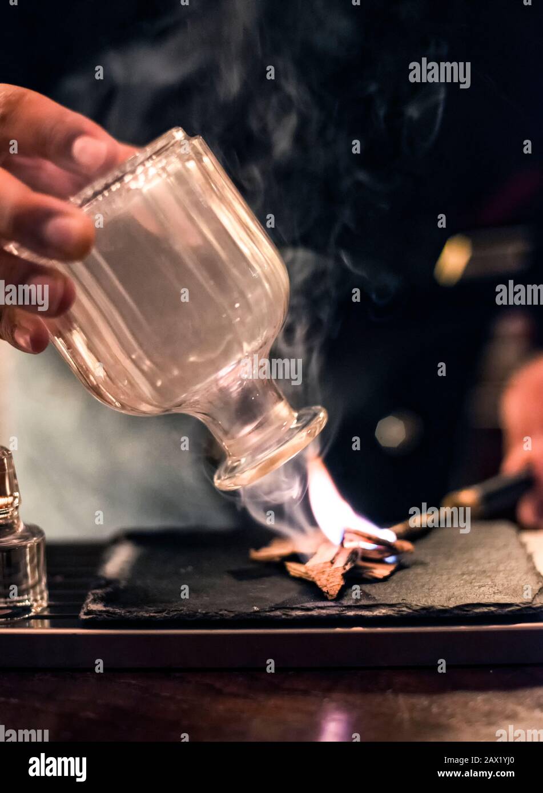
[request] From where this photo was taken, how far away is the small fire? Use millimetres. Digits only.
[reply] 396
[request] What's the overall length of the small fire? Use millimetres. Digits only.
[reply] 36
